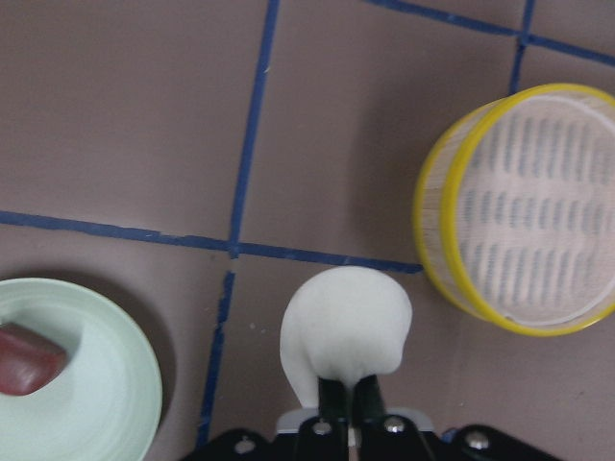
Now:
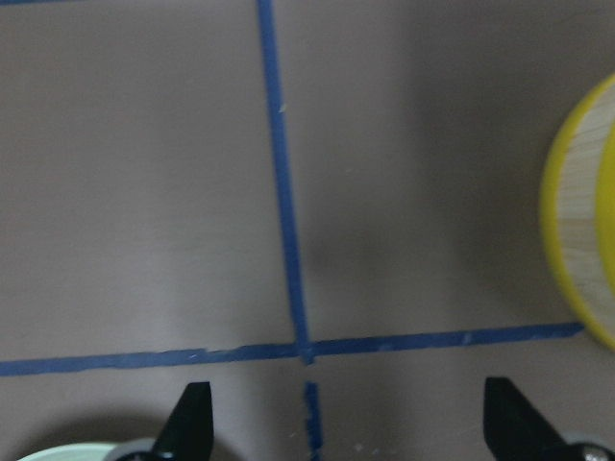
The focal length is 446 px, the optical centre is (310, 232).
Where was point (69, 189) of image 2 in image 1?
[78, 88]
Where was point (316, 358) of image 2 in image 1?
[240, 255]
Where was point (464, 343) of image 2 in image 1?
[344, 264]
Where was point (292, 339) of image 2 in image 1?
[226, 238]
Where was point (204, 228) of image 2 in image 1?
[178, 142]
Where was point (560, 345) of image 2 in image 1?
[406, 278]
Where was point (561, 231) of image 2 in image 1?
[420, 199]
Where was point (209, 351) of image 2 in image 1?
[162, 234]
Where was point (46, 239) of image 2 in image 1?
[50, 121]
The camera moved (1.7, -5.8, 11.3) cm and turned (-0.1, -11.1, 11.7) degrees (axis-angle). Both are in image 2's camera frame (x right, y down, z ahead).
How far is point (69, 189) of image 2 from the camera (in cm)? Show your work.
Match in image 1: (78, 88)
Lens distortion: small
Corrected for the turn = (78, 88) rotated by (0.1, 11.1, -11.7) degrees = (157, 136)
Disparity in x = 157 - 69 = 88 px
Pixels from centre = 157 - 310 = -153 px
Depth = (focal length * move right - pixels from centre * move ahead) / disparity = (446 * 1.7 - (-153) * 11.3) / 88 = (758.2 - (-1728.9)) / 88 = 2487.1 / 88 = 28.3 cm
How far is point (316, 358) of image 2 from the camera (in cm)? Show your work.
Match in image 1: (240, 255)
Lens distortion: small
Corrected for the turn = (240, 255) rotated by (0.1, 11.1, -11.7) degrees = (332, 259)
Disparity in y = 259 - 358 = -99 px
Pixels from centre = 259 - 232 = 27 px
Depth = (focal length * move down - pixels from centre * move ahead) / disparity = (446 * (-5.8) - 27 * 11.3) / (-99) = (-2586.8 - 305.1) / (-99) = -2891.9 / (-99) = 29.2 cm
